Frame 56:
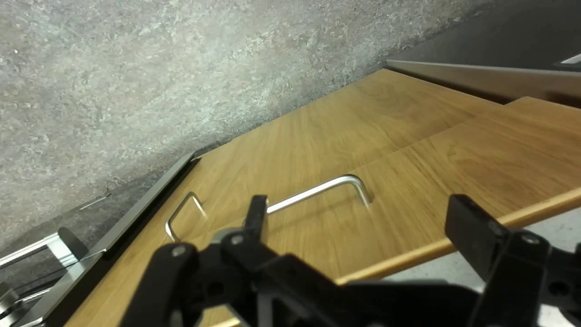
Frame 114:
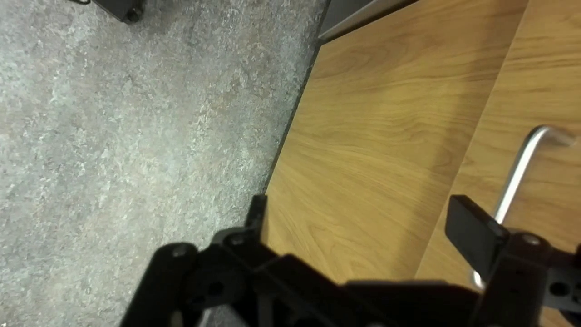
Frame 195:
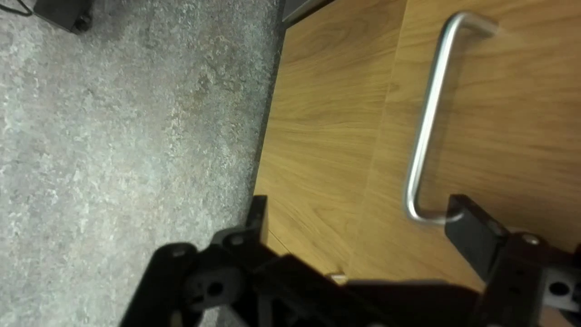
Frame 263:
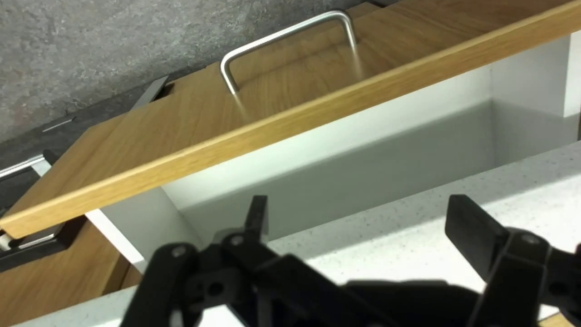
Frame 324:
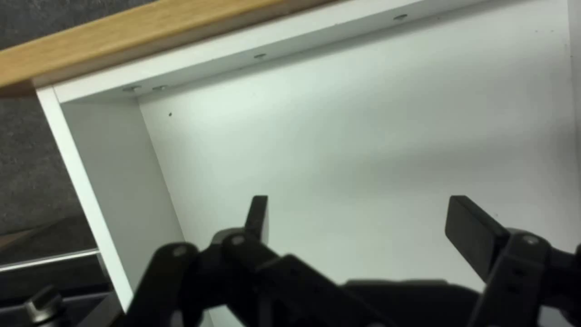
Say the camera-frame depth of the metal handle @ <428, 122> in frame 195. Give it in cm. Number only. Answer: 17.1
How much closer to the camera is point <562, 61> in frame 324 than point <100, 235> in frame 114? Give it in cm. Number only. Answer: 60.4
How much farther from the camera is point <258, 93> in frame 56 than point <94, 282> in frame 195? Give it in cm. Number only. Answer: 17.7
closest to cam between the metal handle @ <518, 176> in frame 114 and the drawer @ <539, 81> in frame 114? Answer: metal handle
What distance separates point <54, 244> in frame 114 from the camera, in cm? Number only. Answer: 84.2
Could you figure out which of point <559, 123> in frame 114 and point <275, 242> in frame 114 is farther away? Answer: point <275, 242> in frame 114
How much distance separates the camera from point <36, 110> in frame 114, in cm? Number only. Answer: 77.9
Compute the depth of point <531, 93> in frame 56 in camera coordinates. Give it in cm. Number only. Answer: 31.4
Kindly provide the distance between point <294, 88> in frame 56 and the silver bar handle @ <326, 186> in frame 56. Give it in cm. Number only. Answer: 76.6
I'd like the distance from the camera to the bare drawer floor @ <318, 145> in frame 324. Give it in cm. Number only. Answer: 30.6
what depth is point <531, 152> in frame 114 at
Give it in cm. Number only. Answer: 19.8
